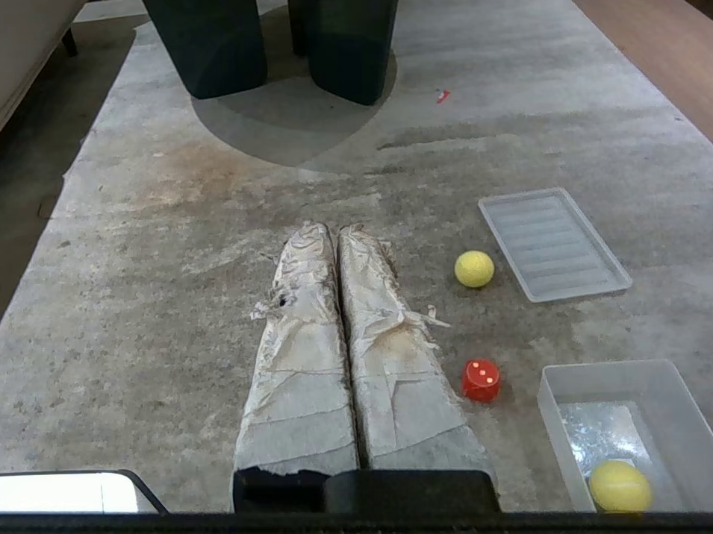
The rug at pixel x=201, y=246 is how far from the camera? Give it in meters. 1.018
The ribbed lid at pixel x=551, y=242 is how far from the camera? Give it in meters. 0.910
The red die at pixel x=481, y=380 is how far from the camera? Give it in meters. 0.696
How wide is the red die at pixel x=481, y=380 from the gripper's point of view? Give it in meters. 0.053
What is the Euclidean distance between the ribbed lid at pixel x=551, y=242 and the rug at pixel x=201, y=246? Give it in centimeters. 69.7
